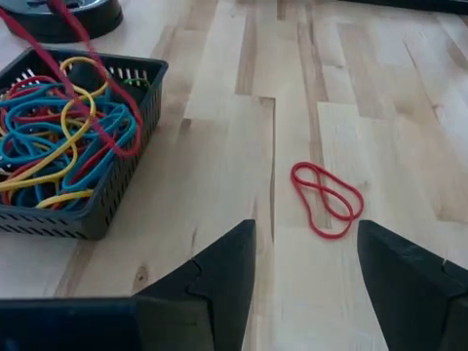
- the bin at column 58, row 146 left-right offset relative to the gripper: Left by 14.9 centimetres.
- the bin at column 58, row 146 ahead of fingertips along the tool axis: 9.3 centimetres.
